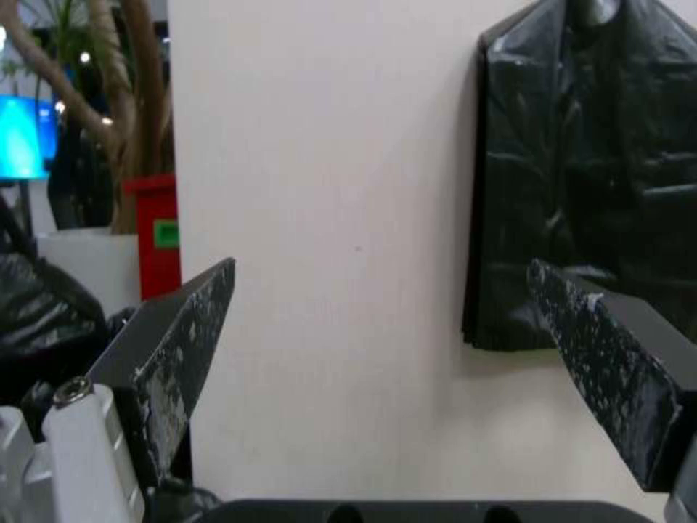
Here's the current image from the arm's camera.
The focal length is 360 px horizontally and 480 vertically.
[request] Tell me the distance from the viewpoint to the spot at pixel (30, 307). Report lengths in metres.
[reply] around 0.505 metres
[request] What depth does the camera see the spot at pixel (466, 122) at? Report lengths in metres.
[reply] around 0.483 metres
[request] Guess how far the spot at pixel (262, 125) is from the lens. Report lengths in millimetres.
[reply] around 514 millimetres
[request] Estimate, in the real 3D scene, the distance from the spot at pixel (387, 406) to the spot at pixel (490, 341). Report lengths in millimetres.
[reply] around 167 millimetres
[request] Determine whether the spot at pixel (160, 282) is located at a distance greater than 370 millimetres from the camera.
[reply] yes
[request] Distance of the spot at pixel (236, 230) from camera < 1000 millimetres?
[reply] yes
